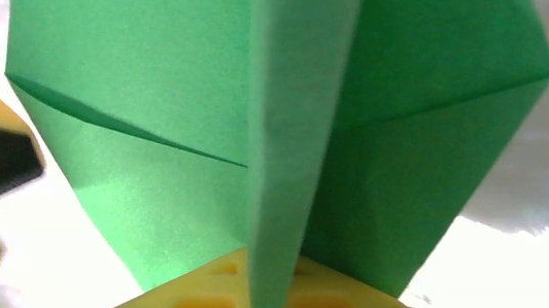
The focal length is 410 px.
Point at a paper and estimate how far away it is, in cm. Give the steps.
Location: (190, 21)
Endpoints: (28, 113), (528, 113)
Apparent size = 528 - 28 = 500 px
Actual size ~ 10.3 cm
Depth = focal length * actual size / apparent size = 410 * 10.3 / 500 = 8.4 cm
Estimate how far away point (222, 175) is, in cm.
8.8
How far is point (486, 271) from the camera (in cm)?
10.3
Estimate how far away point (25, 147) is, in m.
0.100
